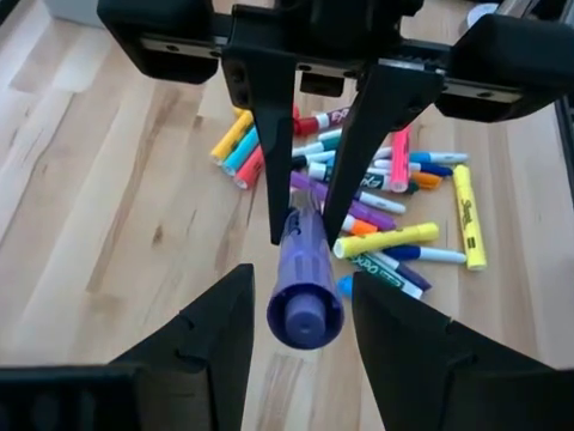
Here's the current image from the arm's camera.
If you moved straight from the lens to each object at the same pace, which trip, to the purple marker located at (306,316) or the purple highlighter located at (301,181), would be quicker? the purple marker
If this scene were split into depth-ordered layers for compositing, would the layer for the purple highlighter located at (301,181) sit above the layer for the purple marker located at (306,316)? no
